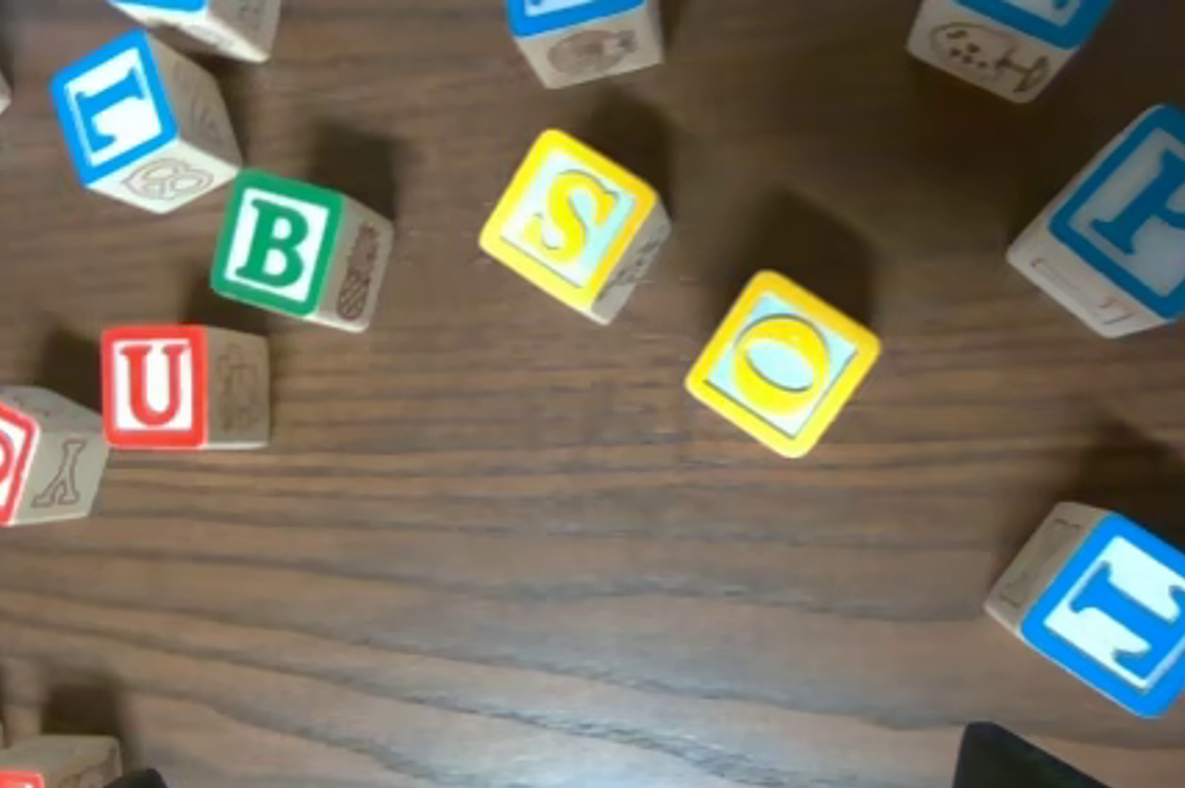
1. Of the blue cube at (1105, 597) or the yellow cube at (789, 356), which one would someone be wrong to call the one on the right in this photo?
The yellow cube
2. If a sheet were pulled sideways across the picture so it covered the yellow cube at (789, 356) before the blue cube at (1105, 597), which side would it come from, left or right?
Left
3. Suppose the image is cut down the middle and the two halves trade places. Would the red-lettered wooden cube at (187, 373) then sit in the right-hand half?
Yes
